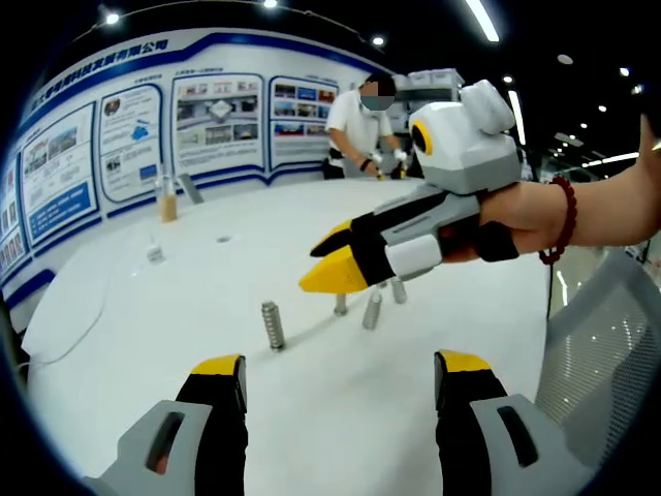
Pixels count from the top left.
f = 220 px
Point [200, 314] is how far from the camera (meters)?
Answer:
Along the camera's viewing axis, point [200, 314] is 0.239 m out.
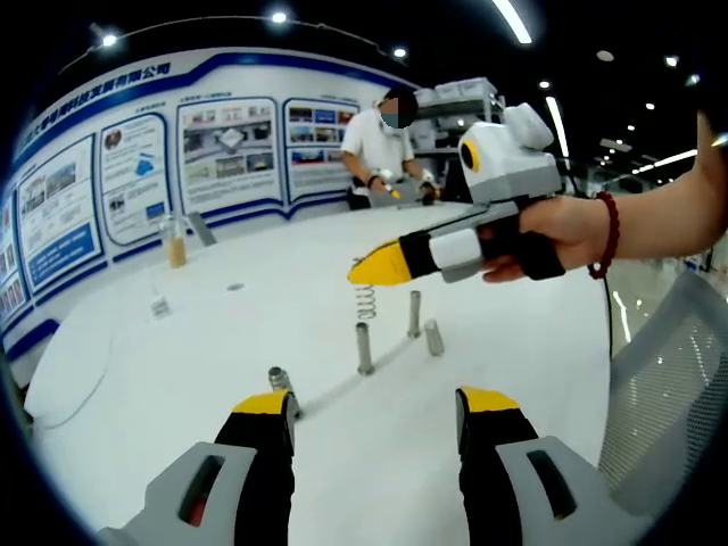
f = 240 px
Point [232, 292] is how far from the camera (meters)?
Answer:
Along the camera's viewing axis, point [232, 292] is 0.419 m out.
